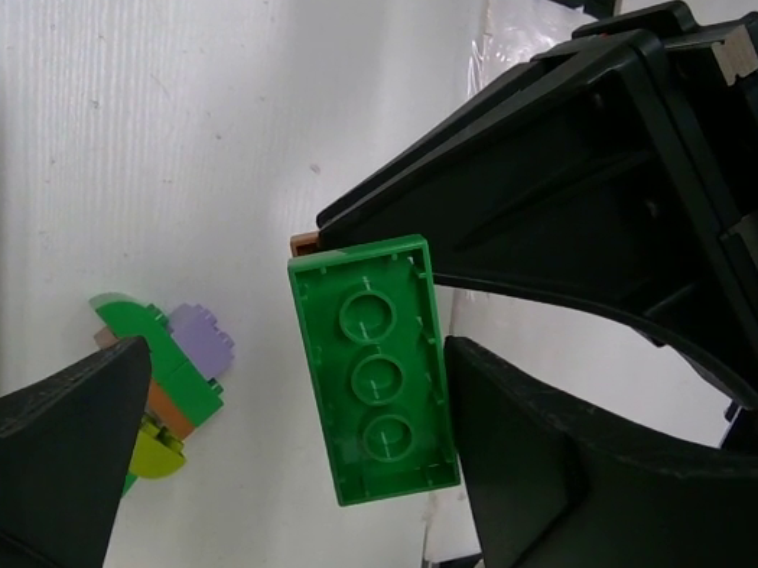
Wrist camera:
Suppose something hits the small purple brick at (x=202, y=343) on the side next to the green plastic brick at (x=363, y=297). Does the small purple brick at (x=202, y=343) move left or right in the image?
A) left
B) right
A
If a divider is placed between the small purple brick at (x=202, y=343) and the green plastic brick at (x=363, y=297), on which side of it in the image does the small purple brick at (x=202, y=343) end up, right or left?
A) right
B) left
B
